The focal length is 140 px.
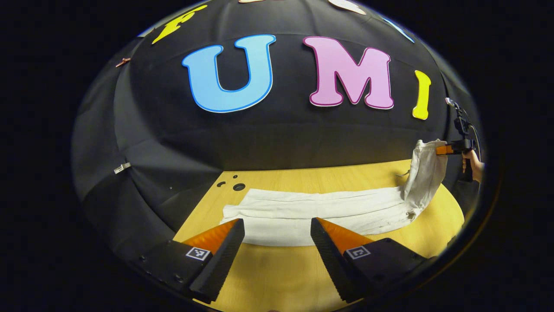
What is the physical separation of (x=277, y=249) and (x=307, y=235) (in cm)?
9.3

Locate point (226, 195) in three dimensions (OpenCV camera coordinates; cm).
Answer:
(-20.9, 16.8, 52.3)

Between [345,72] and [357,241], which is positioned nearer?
[357,241]

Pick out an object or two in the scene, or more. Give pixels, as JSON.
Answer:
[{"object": "wooden tabletop", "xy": [277, 277]}]

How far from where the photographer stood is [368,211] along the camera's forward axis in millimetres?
347

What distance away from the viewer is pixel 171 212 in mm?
548

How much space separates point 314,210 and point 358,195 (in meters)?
0.182

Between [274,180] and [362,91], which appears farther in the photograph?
[274,180]

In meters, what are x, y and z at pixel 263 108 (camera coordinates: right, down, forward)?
(-0.044, -0.192, 0.432)

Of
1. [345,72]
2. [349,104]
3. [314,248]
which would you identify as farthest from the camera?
[349,104]

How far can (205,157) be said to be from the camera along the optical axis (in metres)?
0.591

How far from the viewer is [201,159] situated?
1.971ft

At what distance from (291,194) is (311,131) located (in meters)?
0.269

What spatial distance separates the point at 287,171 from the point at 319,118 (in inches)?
12.56

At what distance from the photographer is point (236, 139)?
0.524m

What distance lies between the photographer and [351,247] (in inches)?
2.90

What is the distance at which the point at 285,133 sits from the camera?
1.634 feet

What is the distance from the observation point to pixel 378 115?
41.1 cm
